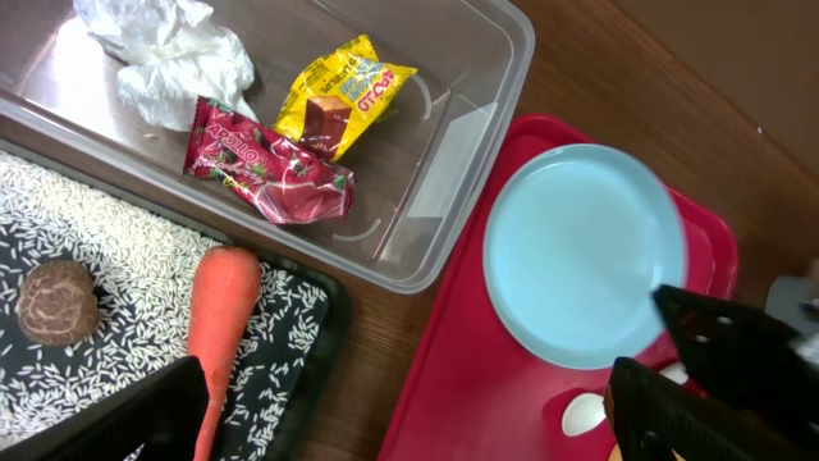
Prompt: check: width of the red wrapper at (297, 186) < 7 cm? Return JSON.
Response: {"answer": true}

Prompt: Estimate the distance from the camera to the tissue at (186, 56). I need it in centimeters. Return JSON.
Response: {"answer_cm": 24.7}

Prompt: How wide should I open the fingers to get around the yellow wrapper at (346, 88) in centimeters? Return JSON.
Response: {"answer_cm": 5.4}

Prompt: The yellow wrapper at (346, 88) length in centimeters? Return JSON.
Response: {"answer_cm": 8.1}

Prompt: Which is further into the scene, the white spoon at (584, 415) or the yellow wrapper at (346, 88)? Return JSON.
Response: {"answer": "white spoon"}

Prompt: Sanity check: how long is the red wrapper at (297, 186) really in centimeters? Return JSON.
Response: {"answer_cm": 10.6}

Prompt: Find the distance between the light blue bowl at (584, 242) and the camera. I need it in centimeters. Return JSON.
Response: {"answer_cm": 37.3}

